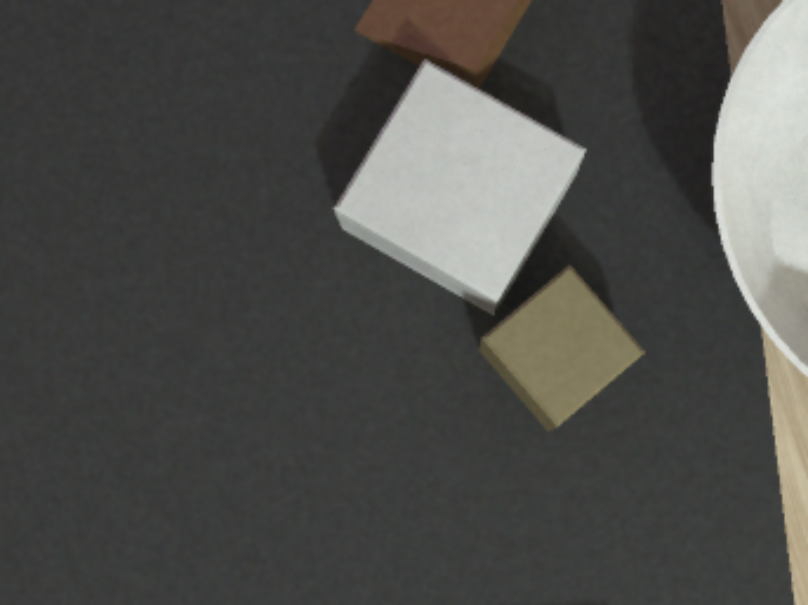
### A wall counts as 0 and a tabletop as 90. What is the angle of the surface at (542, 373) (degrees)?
90°.

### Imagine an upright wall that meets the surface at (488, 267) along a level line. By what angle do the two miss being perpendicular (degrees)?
0°.

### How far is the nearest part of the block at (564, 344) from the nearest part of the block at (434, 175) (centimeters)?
0.6 centimetres.

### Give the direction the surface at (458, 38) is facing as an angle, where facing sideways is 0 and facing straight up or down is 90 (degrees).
62°.

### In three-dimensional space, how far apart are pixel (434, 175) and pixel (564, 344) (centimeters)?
6.4 centimetres.

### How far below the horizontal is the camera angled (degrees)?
81°.

